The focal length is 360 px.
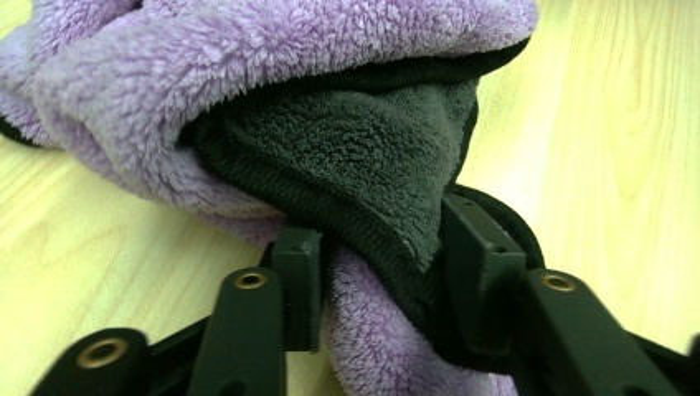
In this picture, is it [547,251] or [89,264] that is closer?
[89,264]

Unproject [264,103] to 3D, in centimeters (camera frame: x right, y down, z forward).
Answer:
(-1.8, -2.1, 7.7)

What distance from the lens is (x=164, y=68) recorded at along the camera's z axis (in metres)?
0.07

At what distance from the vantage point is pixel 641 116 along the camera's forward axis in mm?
167

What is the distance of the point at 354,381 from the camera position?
0.257 ft

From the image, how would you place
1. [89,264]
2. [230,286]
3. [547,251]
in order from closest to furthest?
[230,286]
[89,264]
[547,251]

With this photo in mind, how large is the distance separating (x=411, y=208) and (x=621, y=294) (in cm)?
10.2

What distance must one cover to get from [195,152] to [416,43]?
0.179 feet

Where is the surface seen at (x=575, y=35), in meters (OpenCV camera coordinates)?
(0.117, -0.085, 0.185)

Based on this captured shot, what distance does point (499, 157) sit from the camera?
14.7 cm

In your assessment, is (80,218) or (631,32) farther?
(631,32)

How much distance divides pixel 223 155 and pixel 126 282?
0.213ft

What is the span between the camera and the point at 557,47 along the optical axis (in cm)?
18.0

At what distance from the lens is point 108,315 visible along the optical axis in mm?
106

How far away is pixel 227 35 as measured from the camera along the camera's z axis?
0.222 ft

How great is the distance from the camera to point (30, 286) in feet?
0.35

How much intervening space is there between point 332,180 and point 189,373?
0.04m

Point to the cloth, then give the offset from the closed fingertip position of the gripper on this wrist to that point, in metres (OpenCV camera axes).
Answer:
(331, 149), offset (-0.014, -0.018, -0.035)
